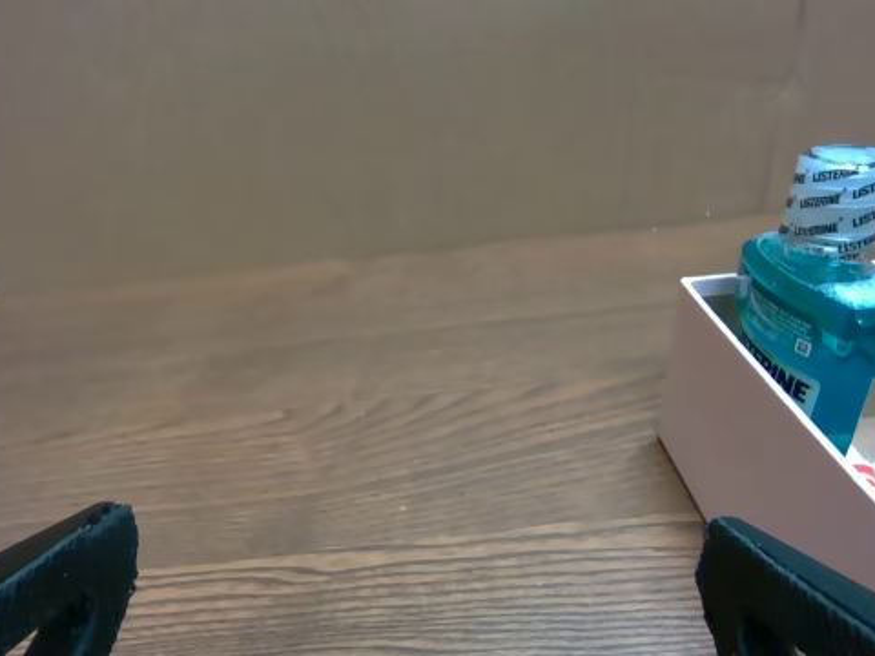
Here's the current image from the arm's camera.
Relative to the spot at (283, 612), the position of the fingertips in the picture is higher.
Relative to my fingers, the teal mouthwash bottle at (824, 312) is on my right.
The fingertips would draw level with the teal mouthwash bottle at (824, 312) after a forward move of 123 millimeters.
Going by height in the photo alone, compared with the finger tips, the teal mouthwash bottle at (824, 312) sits higher.
